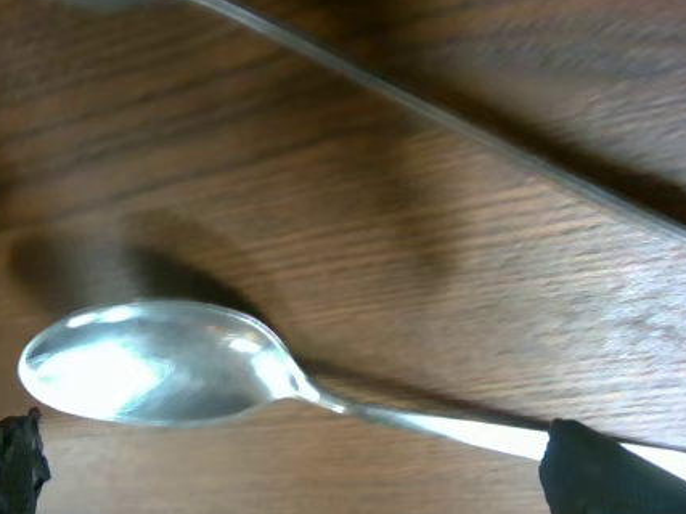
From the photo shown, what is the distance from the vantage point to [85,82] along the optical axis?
10.9cm

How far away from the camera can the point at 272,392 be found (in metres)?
0.134

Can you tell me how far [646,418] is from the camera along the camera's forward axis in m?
0.137

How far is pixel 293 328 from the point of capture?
134mm

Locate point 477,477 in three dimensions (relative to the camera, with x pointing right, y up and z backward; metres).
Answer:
(0.038, -0.062, -0.151)

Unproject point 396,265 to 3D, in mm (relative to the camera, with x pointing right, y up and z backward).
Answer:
(12, -2, -124)

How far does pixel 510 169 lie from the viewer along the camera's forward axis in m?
0.112

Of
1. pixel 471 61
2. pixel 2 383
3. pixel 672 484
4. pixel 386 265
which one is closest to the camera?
pixel 672 484

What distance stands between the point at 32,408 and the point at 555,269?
0.509ft

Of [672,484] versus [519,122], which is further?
[519,122]

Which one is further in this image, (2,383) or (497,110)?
(2,383)

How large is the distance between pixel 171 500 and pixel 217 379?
0.233ft

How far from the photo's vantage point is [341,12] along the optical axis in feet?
0.329

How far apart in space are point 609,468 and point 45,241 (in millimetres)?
130

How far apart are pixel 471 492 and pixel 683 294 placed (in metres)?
0.077

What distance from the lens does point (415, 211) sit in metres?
0.117

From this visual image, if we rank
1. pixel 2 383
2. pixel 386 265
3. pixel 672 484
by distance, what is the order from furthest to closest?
pixel 2 383 → pixel 386 265 → pixel 672 484

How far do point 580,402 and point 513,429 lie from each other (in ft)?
0.059

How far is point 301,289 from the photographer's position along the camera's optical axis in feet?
0.422

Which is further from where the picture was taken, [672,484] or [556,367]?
[556,367]

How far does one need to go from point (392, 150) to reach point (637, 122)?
4.6 centimetres

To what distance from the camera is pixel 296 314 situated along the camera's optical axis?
0.433ft

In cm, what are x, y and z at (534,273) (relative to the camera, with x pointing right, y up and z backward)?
(4.2, -0.4, -12.2)
